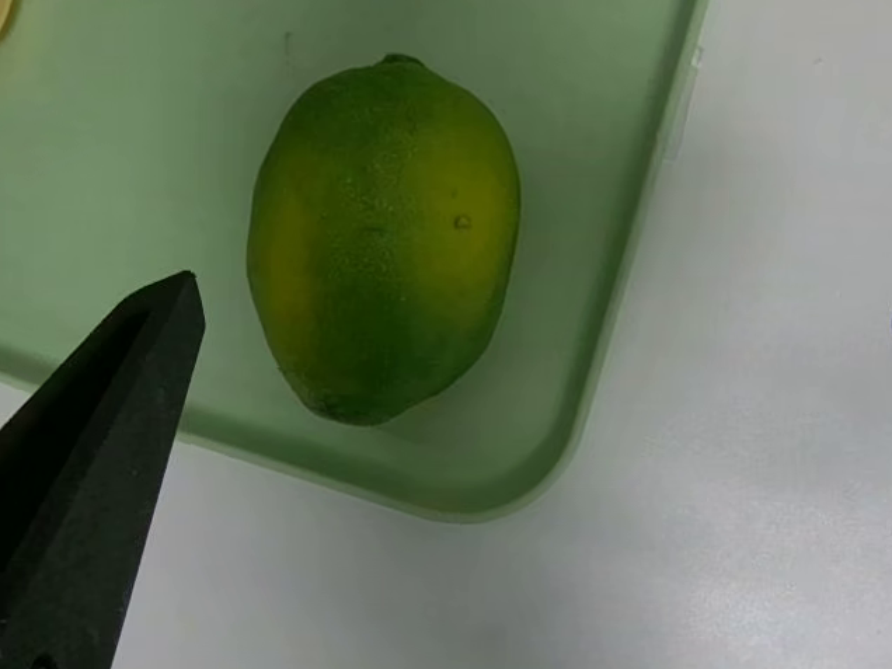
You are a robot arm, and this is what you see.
The green food fruit at column 383, row 234 is how far from the camera in millimeters? Number only.
=> 187
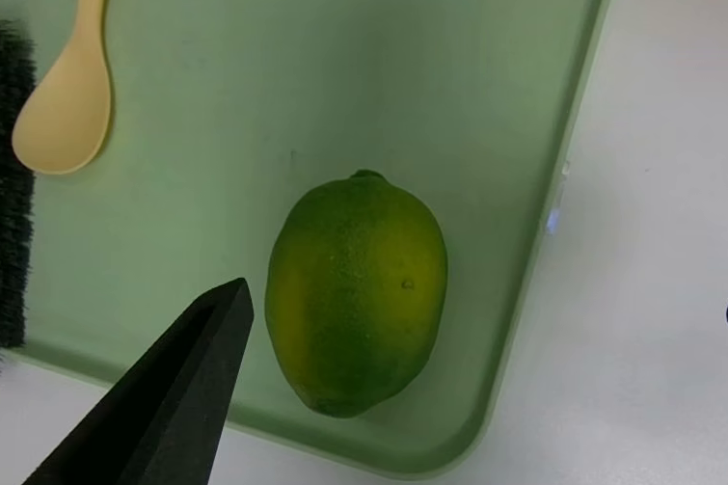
The fruit at column 356, row 291 is how far from the camera in millimeters? Number only.
=> 194
